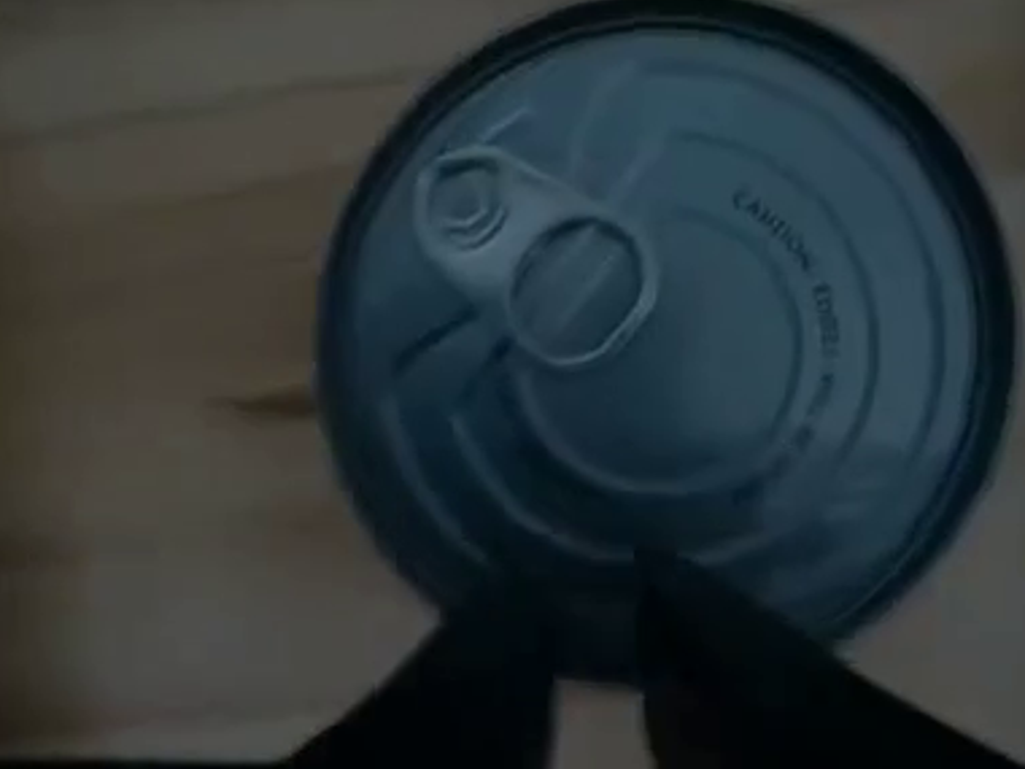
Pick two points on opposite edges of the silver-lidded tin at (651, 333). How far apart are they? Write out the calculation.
Physical size: about 8.9 cm
Endpoints: (320, 390), (1006, 273)
Size in pixels = sqrt((1006 - 320)^2 + (390 - 273)^2) = 696 px
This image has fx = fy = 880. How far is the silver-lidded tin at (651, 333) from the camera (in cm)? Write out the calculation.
Distance from the camera = focal length * physical size / size in pixels = 880 * 8.9 / 696 = 11.3 cm
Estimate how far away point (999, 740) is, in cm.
14.4
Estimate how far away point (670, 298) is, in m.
0.109
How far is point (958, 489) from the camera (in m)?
0.109
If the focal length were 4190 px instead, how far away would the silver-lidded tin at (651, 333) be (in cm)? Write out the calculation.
Distance from the camera = focal length * physical size / size in pixels = 4190 * 8.9 / 696 = 53.6 cm
